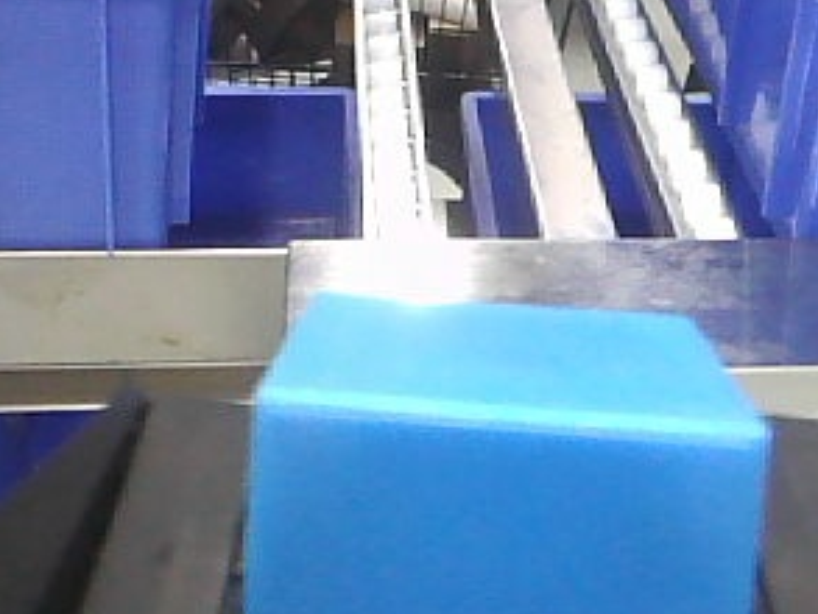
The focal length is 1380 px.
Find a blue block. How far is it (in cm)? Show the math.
Location: (506, 514)
Opposite edges: (248, 581), (749, 612)
Size in pixels = √((749 - 248)² + (612 - 581)²) = 502 px
Actual size ≈ 3.4 cm
Depth = focal length × actual size / size in pixels = 1380 × 3.4 / 502 = 9.3 cm
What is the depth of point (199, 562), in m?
0.10
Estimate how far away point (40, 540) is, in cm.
9.4
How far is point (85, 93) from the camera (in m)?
0.59
